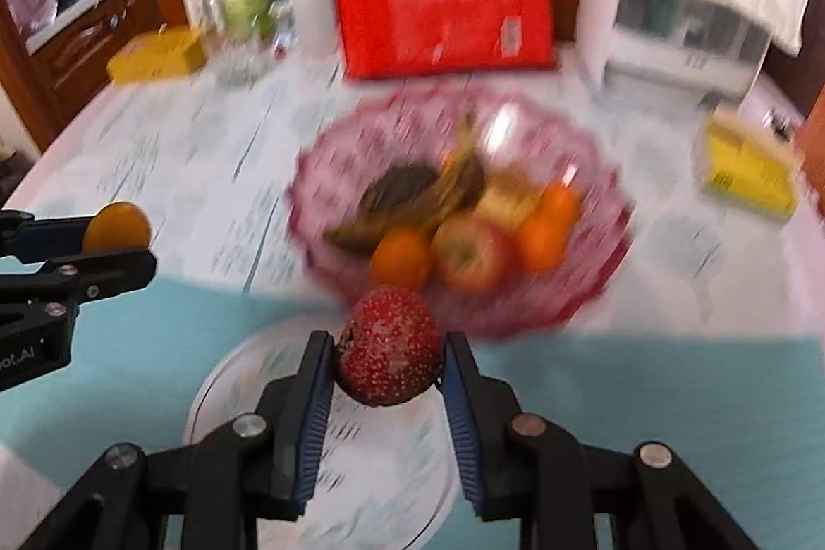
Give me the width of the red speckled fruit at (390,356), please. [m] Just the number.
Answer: 0.028
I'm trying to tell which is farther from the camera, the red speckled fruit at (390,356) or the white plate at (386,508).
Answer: white plate
